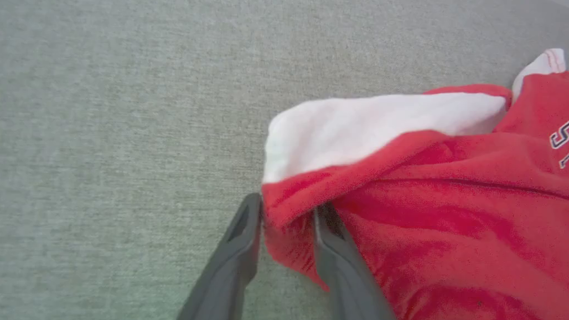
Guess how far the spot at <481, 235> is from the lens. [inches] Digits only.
4.1
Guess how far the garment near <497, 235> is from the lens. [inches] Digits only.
4.1
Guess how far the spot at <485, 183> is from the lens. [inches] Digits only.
4.3
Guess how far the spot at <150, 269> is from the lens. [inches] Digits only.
3.9
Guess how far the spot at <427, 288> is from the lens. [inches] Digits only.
3.9
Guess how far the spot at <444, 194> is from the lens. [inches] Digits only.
4.2
